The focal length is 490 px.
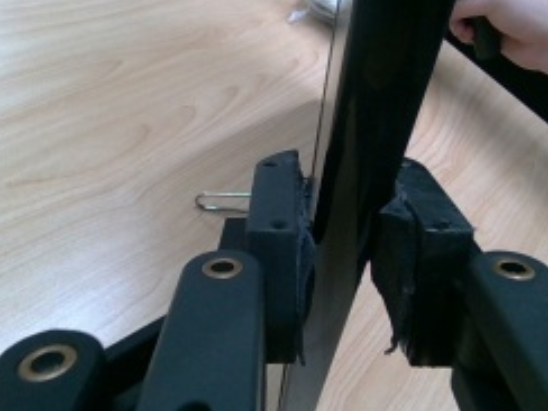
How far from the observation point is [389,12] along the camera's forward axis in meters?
0.067

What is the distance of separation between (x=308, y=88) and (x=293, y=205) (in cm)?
36.0

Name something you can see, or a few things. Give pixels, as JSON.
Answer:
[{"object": "small wire clip", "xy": [212, 198]}]

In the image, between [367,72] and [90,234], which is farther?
[90,234]

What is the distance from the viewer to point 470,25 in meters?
0.473

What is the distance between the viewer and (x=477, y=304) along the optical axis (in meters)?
0.070

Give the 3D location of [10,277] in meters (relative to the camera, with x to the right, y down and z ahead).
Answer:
(-0.132, 0.036, 0.249)

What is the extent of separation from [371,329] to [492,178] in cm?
23.2

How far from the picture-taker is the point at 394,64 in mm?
71

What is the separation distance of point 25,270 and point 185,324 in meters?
0.223

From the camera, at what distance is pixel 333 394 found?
275mm

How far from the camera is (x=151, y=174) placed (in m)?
0.317

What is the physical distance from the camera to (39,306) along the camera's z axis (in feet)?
0.808

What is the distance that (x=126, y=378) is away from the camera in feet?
0.229

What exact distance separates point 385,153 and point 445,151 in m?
0.401

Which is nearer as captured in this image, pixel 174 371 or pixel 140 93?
pixel 174 371

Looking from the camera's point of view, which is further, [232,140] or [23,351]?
[232,140]

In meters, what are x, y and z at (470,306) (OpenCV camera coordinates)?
(0.030, 0.015, 0.073)
